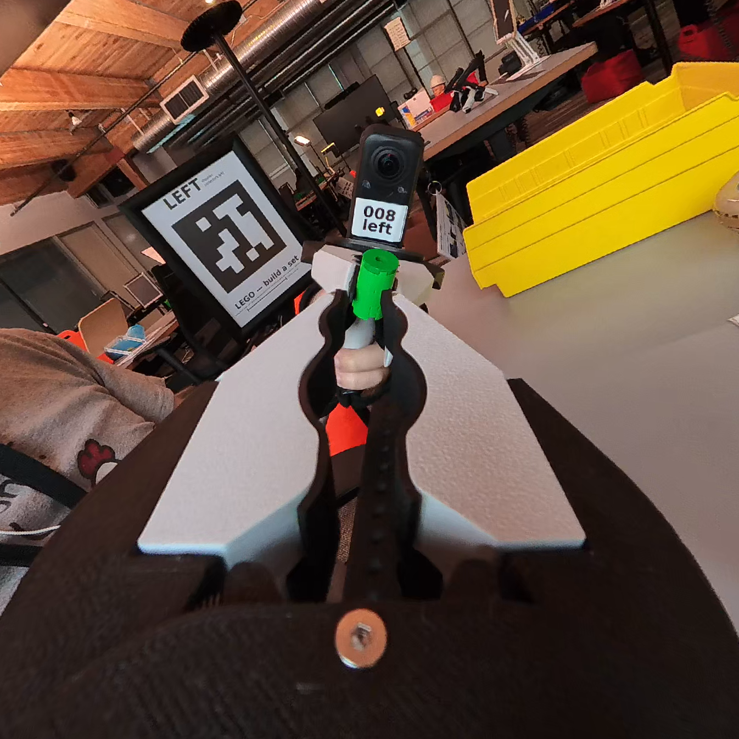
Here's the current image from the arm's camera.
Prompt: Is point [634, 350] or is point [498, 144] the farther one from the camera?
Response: point [498, 144]

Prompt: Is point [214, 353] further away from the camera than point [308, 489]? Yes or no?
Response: yes

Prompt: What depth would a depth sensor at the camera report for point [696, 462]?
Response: 247 millimetres

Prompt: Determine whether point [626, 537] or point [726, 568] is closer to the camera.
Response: point [626, 537]

